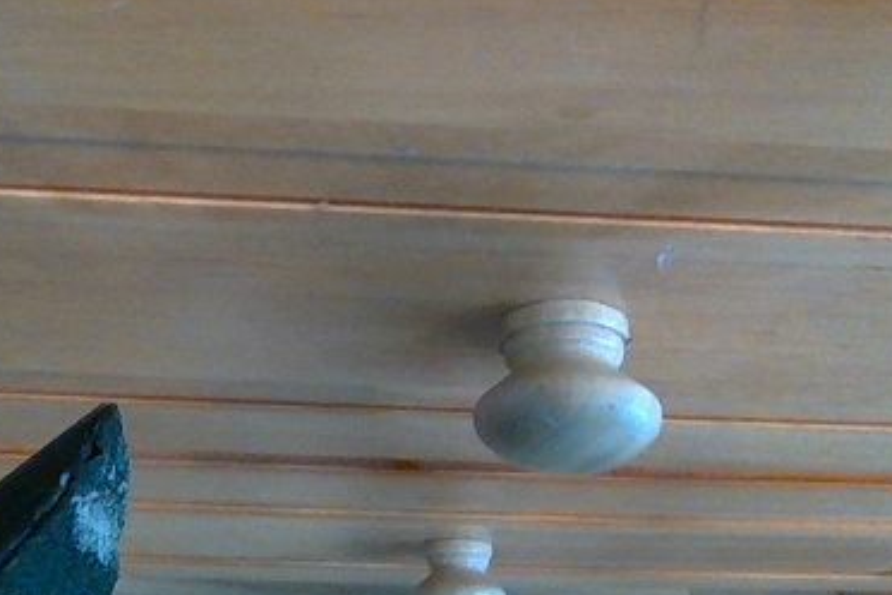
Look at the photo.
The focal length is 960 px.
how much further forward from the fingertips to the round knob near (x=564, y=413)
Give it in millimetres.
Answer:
14 millimetres
